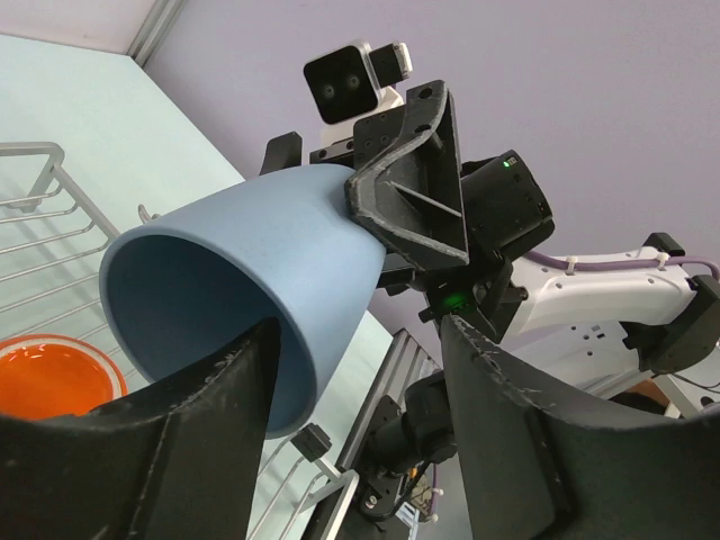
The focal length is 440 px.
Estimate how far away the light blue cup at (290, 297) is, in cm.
15.3
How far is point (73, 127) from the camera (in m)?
0.564
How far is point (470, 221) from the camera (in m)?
0.297
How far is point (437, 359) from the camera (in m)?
0.867
